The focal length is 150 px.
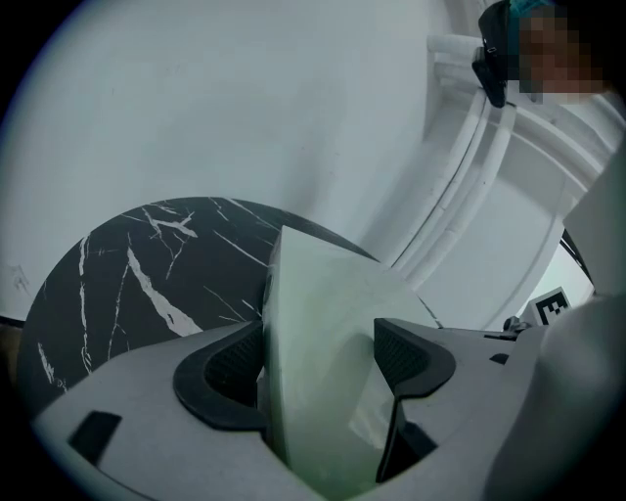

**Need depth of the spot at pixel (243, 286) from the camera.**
~17.3 cm.

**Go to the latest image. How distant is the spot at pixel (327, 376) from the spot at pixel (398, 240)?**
~78.9 cm.

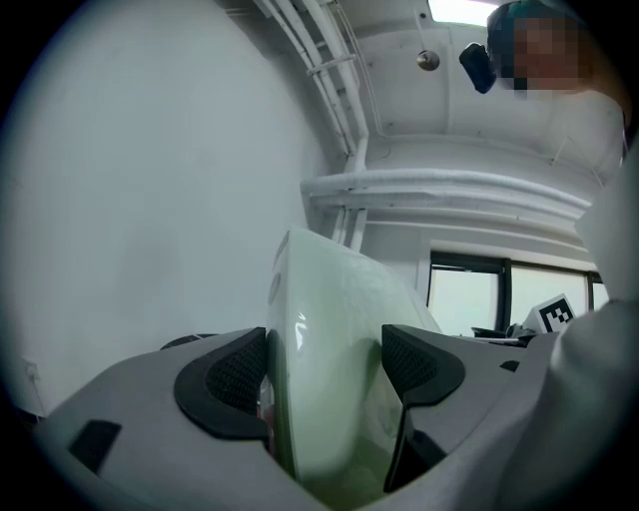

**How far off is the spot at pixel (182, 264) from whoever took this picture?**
~56.6 cm.

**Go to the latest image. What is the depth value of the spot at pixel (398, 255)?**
~124.7 cm.

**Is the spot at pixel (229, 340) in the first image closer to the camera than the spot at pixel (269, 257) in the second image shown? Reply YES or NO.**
YES.

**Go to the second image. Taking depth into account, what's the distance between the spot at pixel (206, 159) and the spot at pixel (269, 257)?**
~73.7 cm.

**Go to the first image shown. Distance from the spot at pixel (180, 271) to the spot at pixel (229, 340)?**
~13.9 cm.

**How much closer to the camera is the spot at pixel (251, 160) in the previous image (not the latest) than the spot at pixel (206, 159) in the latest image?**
21.7 cm.

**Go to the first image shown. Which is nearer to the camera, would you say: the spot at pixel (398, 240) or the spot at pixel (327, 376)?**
The spot at pixel (327, 376).

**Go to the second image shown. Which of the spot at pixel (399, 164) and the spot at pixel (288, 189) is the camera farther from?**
The spot at pixel (399, 164).

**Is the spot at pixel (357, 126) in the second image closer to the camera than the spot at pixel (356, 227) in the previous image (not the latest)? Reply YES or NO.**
NO.

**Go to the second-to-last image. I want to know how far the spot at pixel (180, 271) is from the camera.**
~13.7 cm.

